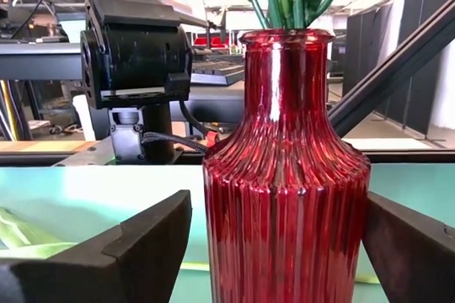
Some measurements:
Operator: Determine how far the end effector tips are from the reddish vase. Use m.
Robot: 0.032
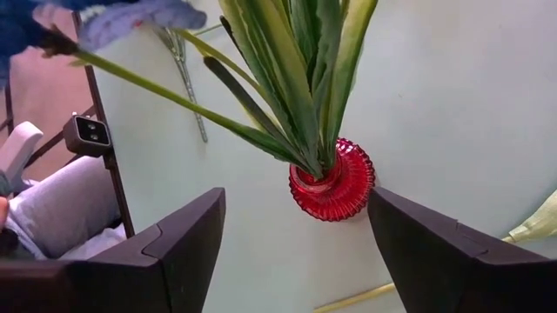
Operator: Determine how far the end effector tips are from the red vase. Use m.
Robot: 0.065
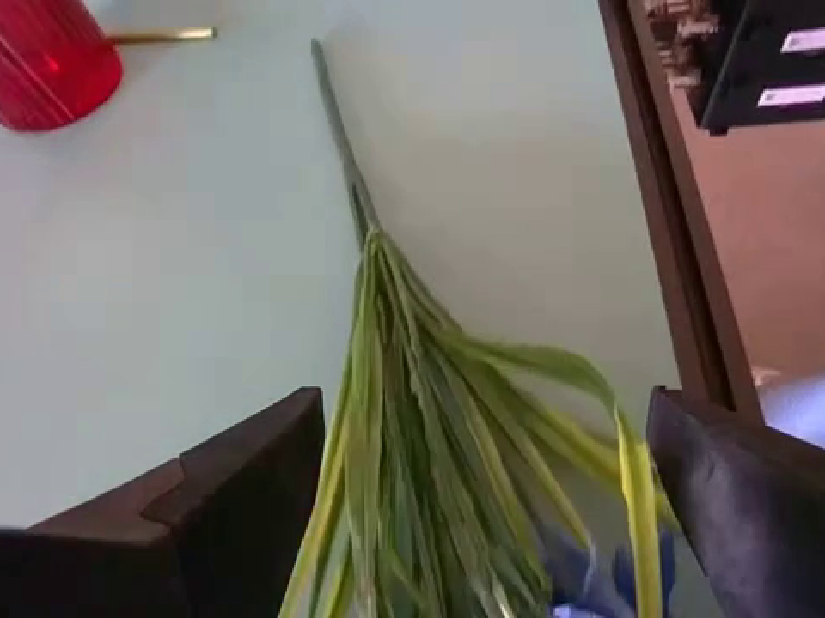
Operator: Determine how far the end effector tips are from the ribbed red vase. Use m.
Robot: 0.226
